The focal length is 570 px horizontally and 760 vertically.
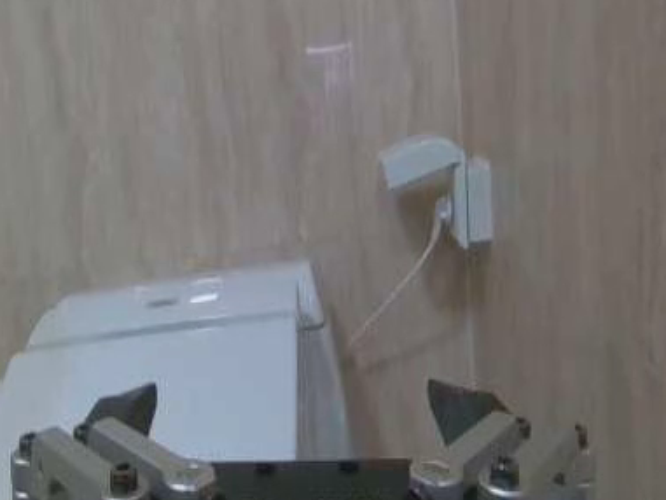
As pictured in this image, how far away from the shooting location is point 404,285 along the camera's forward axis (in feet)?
3.165

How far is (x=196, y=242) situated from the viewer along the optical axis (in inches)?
38.23

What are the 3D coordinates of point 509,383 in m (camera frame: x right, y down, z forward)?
(0.249, 0.142, 0.846)

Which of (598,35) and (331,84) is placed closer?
(598,35)

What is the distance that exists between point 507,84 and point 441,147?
111mm

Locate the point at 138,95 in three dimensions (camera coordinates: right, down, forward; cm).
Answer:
(-33.7, -20.2, 95.2)

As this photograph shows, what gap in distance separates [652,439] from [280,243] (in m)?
0.612

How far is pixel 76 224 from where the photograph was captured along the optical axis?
95.9 centimetres

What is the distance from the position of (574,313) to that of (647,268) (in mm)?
148

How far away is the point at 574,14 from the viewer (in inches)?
22.79

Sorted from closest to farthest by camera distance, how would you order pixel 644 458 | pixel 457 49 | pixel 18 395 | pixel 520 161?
pixel 644 458 → pixel 18 395 → pixel 520 161 → pixel 457 49

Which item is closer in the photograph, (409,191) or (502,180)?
(502,180)

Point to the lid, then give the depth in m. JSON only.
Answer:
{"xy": [219, 390], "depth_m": 0.625}

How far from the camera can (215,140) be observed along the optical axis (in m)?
0.960

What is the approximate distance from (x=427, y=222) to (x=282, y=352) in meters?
0.394

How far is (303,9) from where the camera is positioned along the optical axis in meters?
0.941

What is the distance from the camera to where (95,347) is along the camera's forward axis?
683 millimetres

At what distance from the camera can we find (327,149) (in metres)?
0.957
